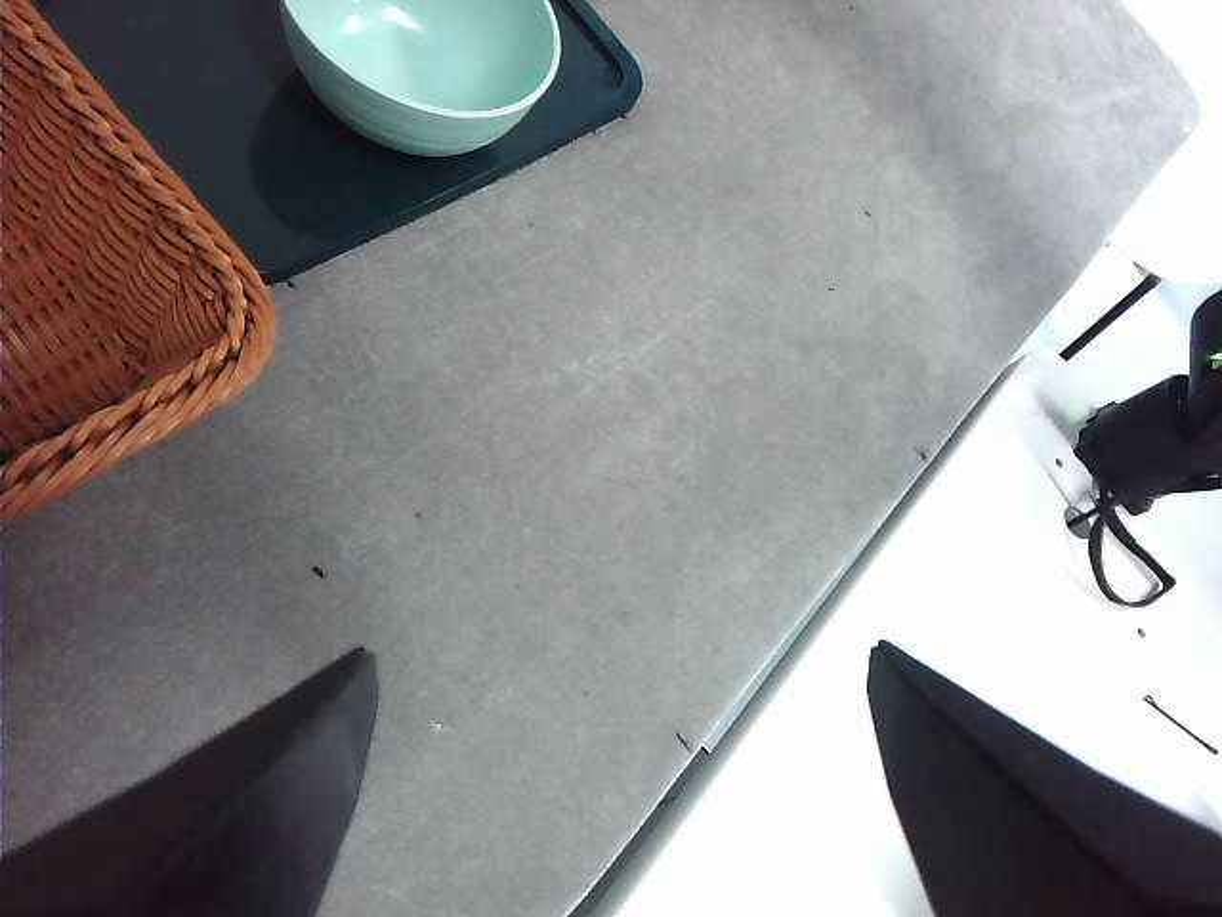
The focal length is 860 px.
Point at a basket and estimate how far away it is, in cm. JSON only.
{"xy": [117, 304], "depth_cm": 30.8}
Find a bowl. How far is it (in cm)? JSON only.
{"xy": [419, 67], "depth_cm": 42.5}
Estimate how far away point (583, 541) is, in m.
0.370
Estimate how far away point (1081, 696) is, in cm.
45.7
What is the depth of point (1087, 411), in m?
0.555
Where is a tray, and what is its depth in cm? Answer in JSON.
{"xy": [231, 155], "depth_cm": 36.5}
